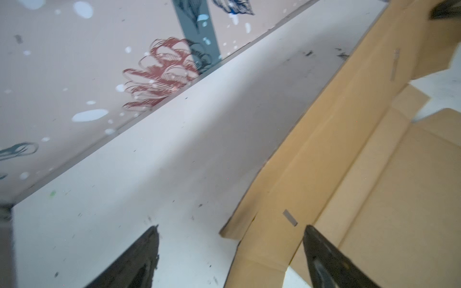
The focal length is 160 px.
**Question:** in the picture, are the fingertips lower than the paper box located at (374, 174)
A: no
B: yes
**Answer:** B

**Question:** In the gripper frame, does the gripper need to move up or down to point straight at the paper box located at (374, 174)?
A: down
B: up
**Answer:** A

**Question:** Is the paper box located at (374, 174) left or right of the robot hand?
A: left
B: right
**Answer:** B

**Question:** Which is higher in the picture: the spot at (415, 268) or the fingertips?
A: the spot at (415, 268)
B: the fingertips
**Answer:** B

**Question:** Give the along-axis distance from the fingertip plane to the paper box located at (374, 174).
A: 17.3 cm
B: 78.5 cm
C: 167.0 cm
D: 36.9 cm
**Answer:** A

